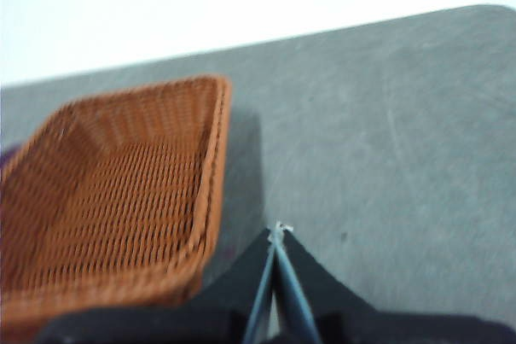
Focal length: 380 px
Q: Looking at the gripper, is the basket at 112,206 off to its left or its right?
A: left
Q: Does the TCP fall short of the basket at 112,206 after 30 centimetres along its heading? (yes/no)
A: no
